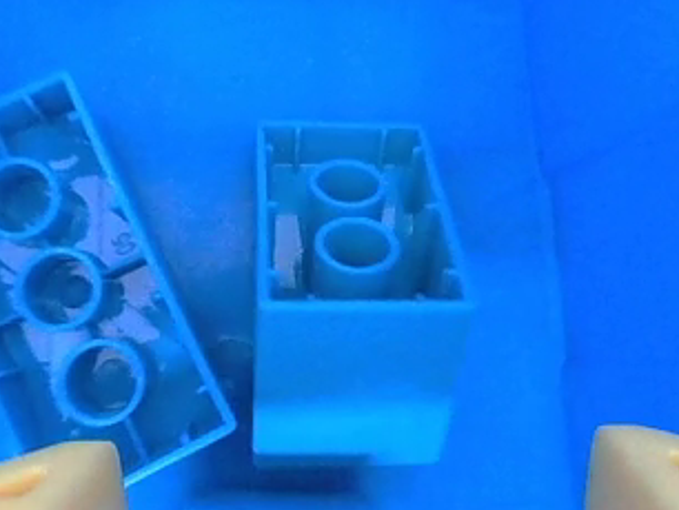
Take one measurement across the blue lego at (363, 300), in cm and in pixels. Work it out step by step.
Actual size ≈ 5.9 cm
Edges: (359, 457), (368, 124)
Size in the image = √((368 − 359)² + (457 − 124)²) = 333 px
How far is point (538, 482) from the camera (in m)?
0.159
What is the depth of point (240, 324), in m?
0.158
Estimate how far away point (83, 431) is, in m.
0.134
